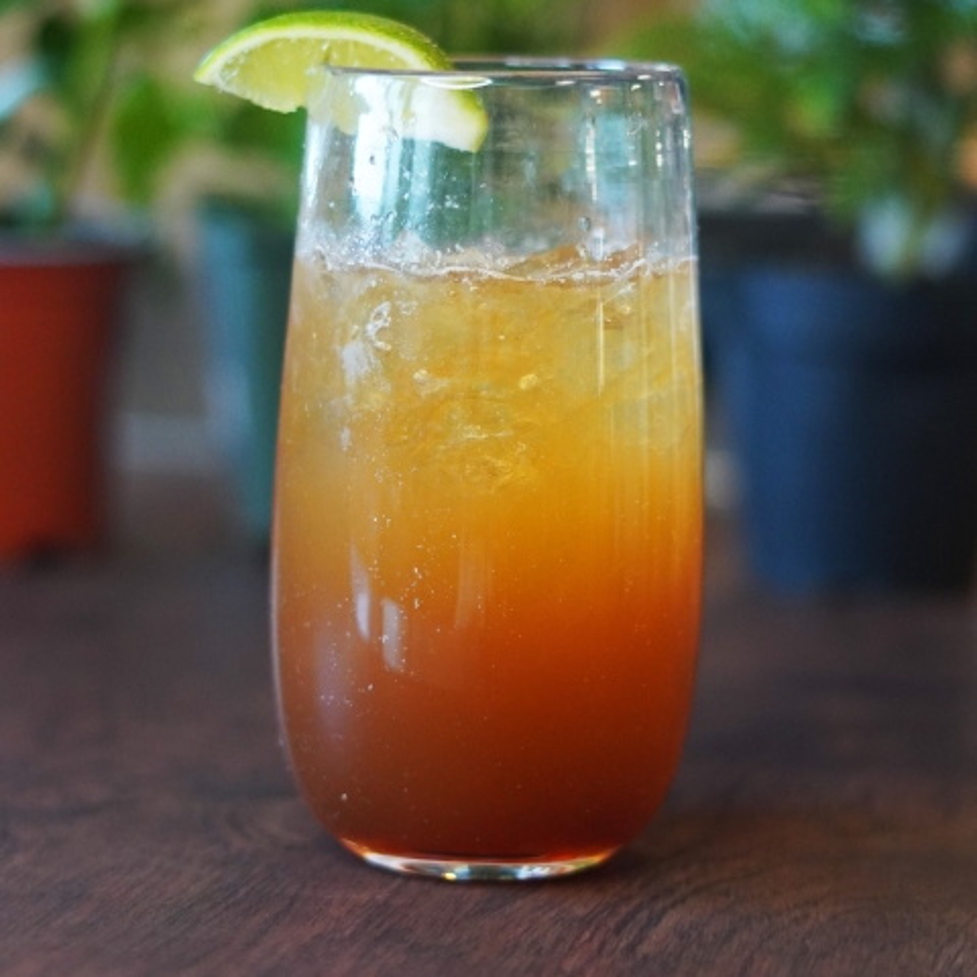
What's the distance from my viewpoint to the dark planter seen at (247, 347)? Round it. approx. 0.75 metres
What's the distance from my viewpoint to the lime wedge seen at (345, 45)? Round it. approx. 0.47 metres
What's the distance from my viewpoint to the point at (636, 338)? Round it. approx. 0.46 metres
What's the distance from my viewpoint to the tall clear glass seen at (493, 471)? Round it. approx. 0.45 metres
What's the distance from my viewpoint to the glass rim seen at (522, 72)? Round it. approx. 0.45 metres
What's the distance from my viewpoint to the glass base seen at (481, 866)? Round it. approx. 0.47 metres
